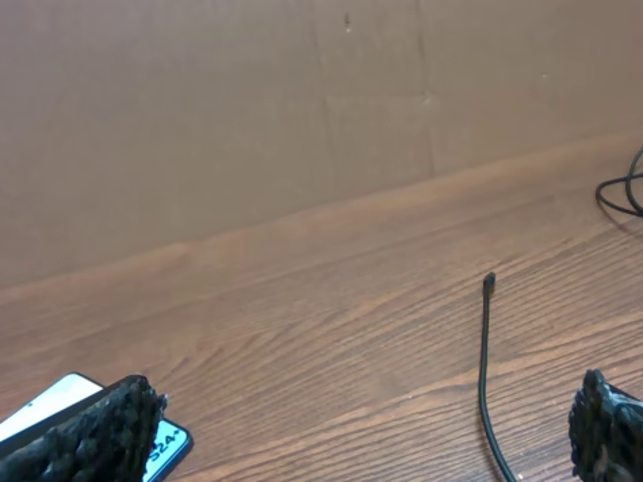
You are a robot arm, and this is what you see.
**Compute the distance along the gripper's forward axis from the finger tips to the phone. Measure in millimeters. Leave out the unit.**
196

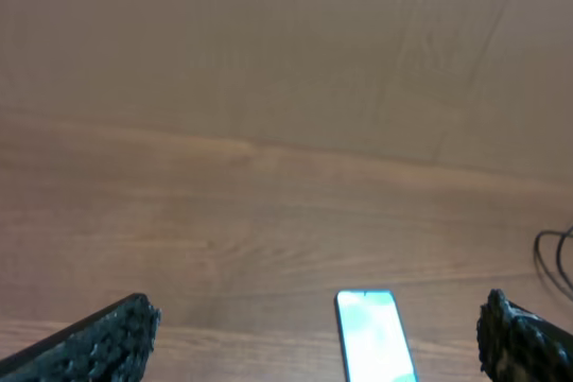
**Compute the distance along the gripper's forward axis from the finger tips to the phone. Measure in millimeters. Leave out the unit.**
180

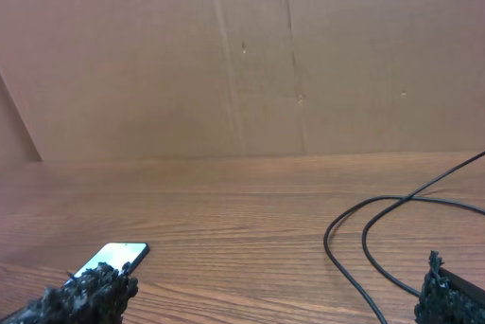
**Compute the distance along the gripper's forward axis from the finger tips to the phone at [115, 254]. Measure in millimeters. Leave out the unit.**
261

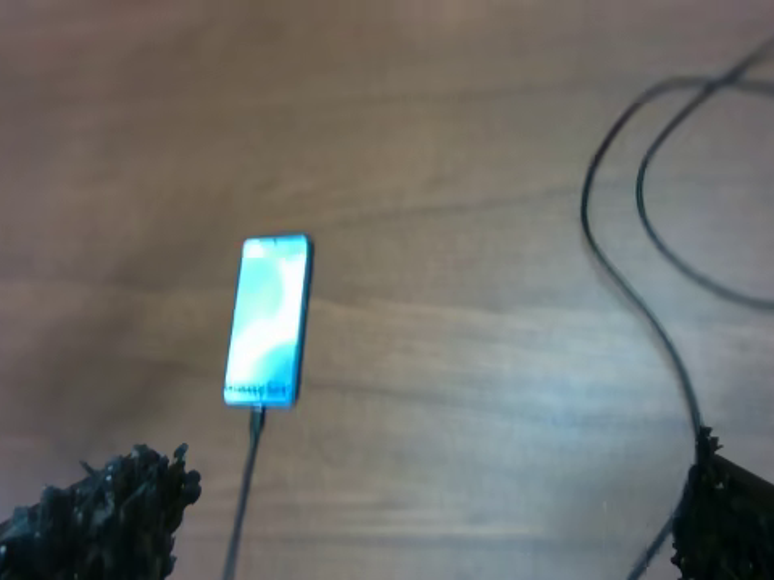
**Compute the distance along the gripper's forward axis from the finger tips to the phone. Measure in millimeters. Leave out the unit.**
359

